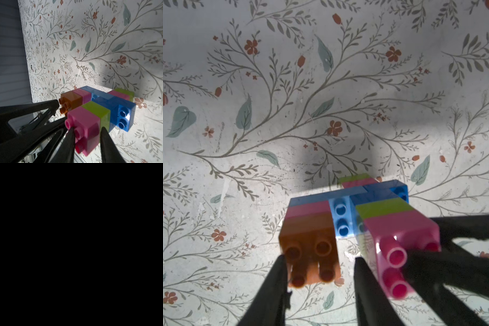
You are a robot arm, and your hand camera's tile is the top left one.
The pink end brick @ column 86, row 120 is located 1.5 centimetres from the end effector's fingertips.
